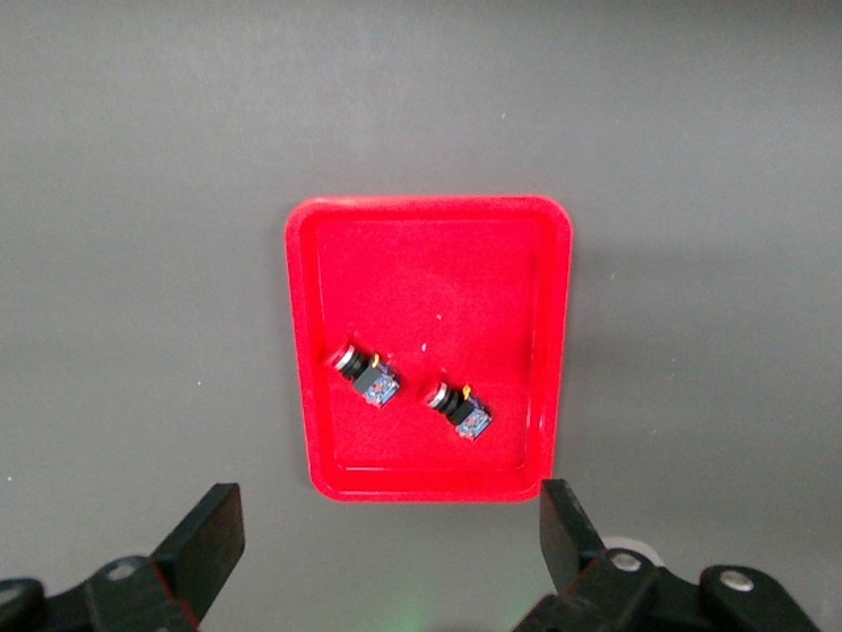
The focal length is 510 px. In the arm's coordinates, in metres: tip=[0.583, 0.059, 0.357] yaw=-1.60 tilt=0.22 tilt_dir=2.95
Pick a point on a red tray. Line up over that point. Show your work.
Red tray: at (449, 286)
Where the gripper would land: (426, 275)
Gap right in the image ≈ 0.022 m
Gap up in the image ≈ -0.012 m
Image right, in the arm's axes = (cos(yaw), sin(yaw)) = (cos(-1.60), sin(-1.60)) = (-0.029, -1.000)
Image up, in the arm's axes = (-sin(yaw), cos(yaw)) = (1.000, -0.029)
Move = gap right × image right + gap up × image up = 0.022 × (-0.029, -1.000) + (-0.012) × (1.000, -0.029) = (-0.013, -0.022) m
New position = tip + move = (0.583, 0.059) + (-0.013, -0.022) = (0.570, 0.037) m
Distance to move = √((-0.013)² + (-0.022)²) = 0.026 m
Lined up already (within 0.02 m)? 0.026 ≥ 0.02, so no
